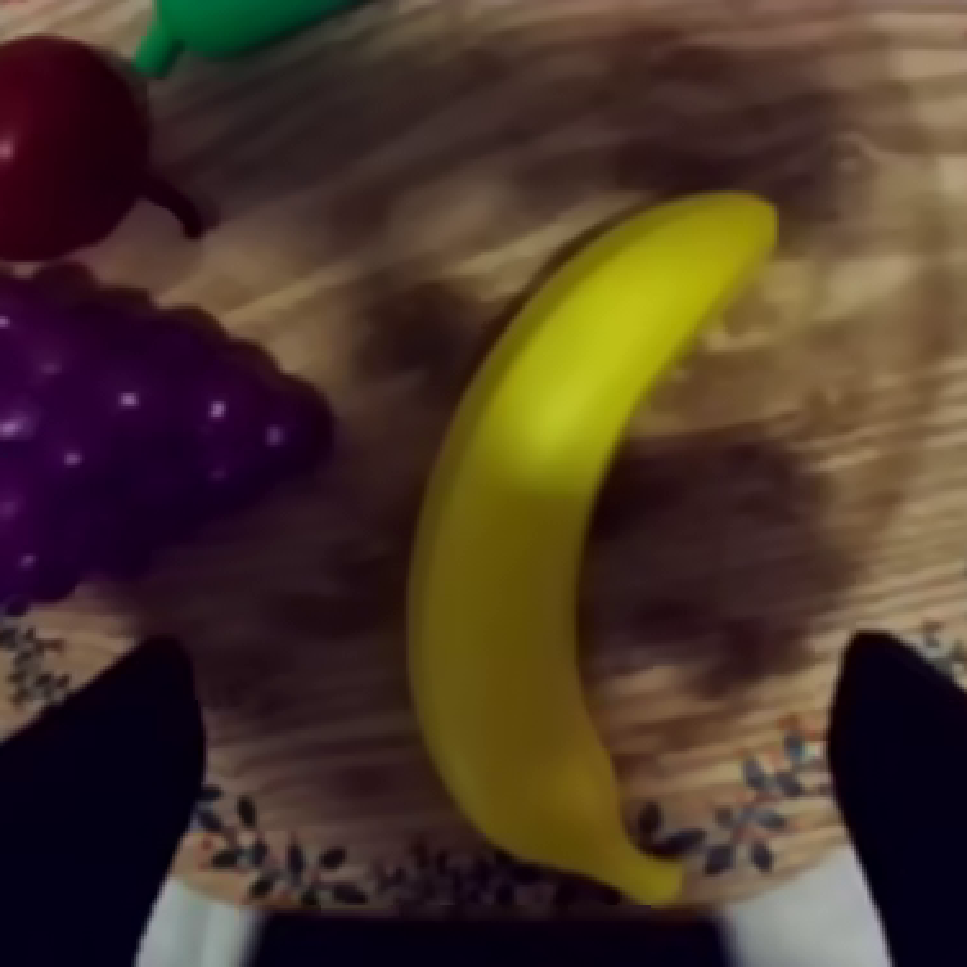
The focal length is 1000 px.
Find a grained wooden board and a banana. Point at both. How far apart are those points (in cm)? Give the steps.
Grained wooden board: at (873, 453), depth ≈ 20.7 cm
Banana: at (608, 322), depth ≈ 17.2 cm
Difference in the image plane ≈ 6.2 cm
Depth difference = 20.7 − 17.2 = 3.5 cm
Total distance = √(difference in the image plane² + depth difference²) = √(6.2² + 3.5²) = 7.1 cm
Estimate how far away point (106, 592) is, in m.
0.21
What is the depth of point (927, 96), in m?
0.19
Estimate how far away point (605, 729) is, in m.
0.21
